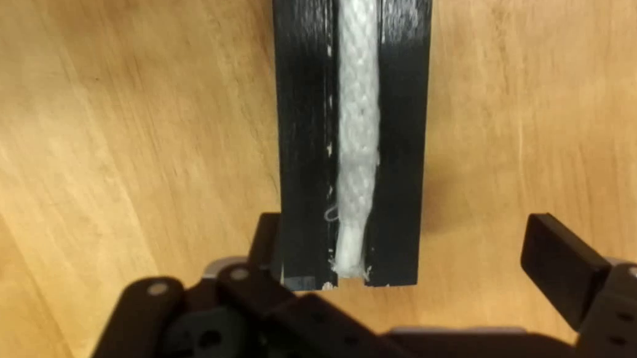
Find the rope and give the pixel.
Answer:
[358,92]

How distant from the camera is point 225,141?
0.265 metres

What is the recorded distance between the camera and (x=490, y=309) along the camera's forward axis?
0.296 metres

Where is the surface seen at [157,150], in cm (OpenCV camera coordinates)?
(-9.4, -1.7, 26.5)

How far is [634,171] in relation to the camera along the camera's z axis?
0.886 feet

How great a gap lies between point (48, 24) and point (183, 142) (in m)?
0.093

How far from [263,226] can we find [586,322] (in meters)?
0.090

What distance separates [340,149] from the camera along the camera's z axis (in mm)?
205

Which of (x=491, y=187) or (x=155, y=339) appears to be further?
(x=491, y=187)

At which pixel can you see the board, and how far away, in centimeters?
(307, 111), 20.2 centimeters

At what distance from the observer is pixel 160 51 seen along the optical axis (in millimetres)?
250

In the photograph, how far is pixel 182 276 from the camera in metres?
0.287

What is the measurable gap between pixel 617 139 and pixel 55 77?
0.324 metres

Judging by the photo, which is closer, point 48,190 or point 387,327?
point 48,190

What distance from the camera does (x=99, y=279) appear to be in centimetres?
28.6

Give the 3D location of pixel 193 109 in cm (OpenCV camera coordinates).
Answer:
(-7.1, -4.0, 25.9)

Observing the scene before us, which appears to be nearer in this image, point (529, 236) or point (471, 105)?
point (529, 236)

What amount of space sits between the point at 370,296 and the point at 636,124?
0.189 meters

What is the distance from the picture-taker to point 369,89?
0.196 m
